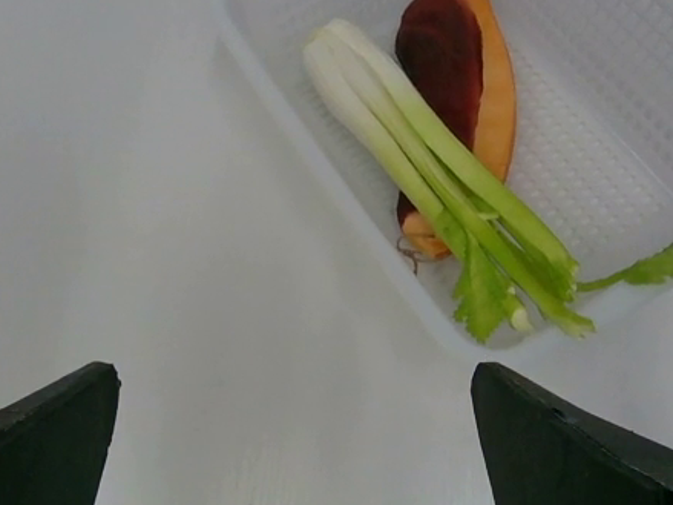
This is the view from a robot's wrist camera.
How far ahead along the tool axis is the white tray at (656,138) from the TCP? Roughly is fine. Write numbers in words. Twenty-eight centimetres
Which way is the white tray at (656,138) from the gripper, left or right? Right
